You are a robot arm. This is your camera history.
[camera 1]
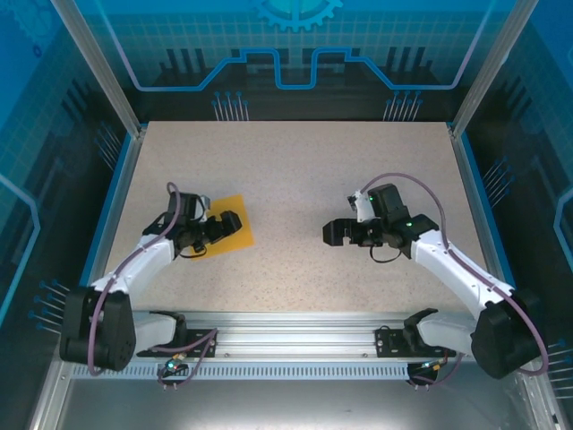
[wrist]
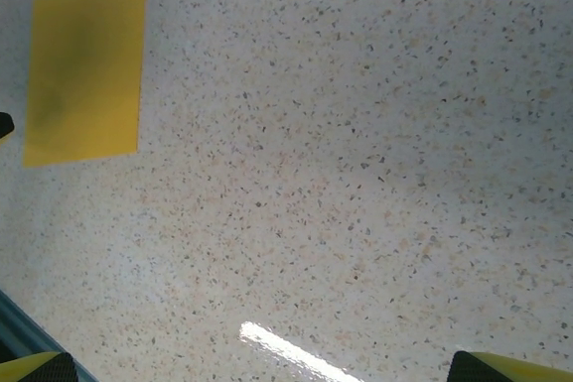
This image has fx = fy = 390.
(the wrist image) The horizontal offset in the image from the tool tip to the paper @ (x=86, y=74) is 164 mm to the left.
